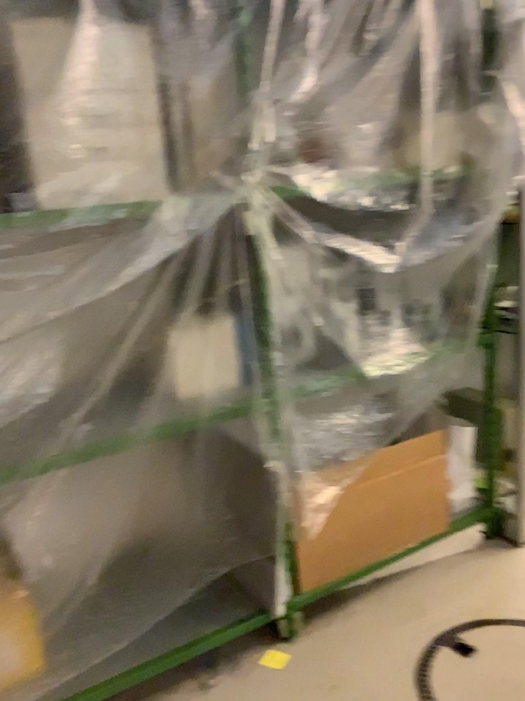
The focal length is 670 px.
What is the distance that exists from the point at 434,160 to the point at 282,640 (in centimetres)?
177

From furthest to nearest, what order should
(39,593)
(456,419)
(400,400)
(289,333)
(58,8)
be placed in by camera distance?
(456,419) → (400,400) → (289,333) → (39,593) → (58,8)

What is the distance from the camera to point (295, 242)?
2046mm

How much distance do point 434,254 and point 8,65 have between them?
4.49ft

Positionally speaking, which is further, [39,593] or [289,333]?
[289,333]

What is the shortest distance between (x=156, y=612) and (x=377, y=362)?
1.12 meters

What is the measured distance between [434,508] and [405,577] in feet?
0.99

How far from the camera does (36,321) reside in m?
1.62

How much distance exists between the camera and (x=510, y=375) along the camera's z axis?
10.2 feet

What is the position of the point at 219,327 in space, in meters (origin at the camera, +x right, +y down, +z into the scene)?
(-0.13, -0.07, 2.09)

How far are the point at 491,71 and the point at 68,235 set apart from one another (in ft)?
5.15

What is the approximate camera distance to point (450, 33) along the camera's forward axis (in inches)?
85.7

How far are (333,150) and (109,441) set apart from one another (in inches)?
43.2

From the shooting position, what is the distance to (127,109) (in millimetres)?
1814

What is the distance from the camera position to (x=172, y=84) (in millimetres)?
1853

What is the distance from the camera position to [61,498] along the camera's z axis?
1.76 m

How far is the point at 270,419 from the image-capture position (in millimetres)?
2119

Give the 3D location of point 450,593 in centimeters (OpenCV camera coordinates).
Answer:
(70, 91, 252)

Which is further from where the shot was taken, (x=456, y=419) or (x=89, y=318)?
(x=456, y=419)

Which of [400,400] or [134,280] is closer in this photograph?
[134,280]

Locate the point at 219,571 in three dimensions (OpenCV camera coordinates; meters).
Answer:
(-0.14, 0.70, 2.14)

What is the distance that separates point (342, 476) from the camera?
2316 millimetres

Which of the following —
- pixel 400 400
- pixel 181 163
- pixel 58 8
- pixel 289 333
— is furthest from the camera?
pixel 400 400
